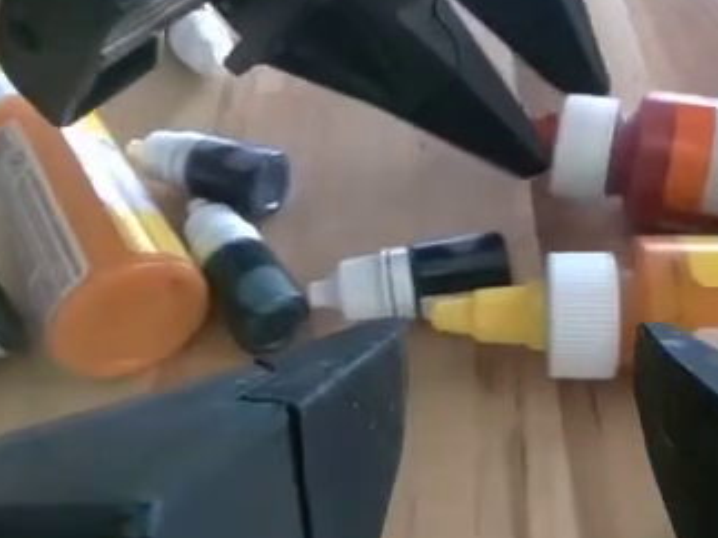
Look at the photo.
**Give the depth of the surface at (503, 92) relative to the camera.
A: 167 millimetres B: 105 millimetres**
A

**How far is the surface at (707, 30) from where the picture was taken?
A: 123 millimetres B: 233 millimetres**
B

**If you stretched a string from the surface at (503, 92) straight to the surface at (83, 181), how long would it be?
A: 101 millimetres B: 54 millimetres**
A

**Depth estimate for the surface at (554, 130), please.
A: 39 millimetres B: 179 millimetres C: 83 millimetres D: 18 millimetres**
B

